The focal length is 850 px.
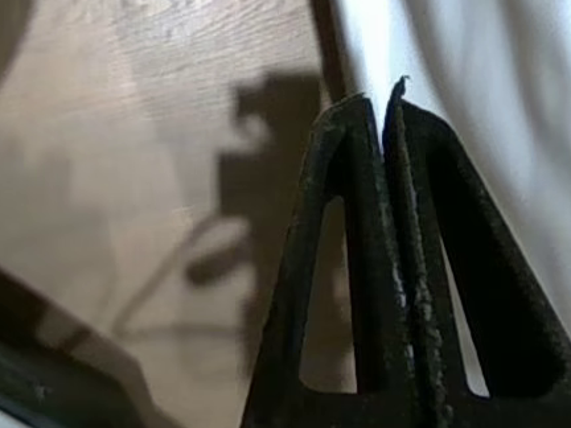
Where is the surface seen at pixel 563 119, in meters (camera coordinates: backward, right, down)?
(-0.212, 0.070, -0.024)

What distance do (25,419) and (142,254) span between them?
24.8 cm

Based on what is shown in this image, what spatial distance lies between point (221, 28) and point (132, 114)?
10.7 cm

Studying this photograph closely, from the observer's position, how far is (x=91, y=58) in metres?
0.72

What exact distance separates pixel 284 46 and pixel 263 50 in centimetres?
1.8

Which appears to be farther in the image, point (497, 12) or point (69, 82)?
point (69, 82)

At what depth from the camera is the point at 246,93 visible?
0.73 metres

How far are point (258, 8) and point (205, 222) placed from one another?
19.3 cm

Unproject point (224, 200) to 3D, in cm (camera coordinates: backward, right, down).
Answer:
(-75.3, -5.4, -1.3)

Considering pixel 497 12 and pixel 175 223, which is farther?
pixel 175 223

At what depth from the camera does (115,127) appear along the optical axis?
2.417 ft

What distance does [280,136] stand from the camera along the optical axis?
74.1 cm

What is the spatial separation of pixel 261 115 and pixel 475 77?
0.48m

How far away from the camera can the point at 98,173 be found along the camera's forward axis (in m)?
0.74

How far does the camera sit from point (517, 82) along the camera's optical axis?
0.23 meters

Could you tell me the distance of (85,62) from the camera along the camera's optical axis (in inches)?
28.48

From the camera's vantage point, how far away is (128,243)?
0.76 metres

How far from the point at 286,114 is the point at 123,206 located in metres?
0.16

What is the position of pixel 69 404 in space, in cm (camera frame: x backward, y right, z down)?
(-57.9, -14.3, 12.6)

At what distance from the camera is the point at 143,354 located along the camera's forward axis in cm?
78.2
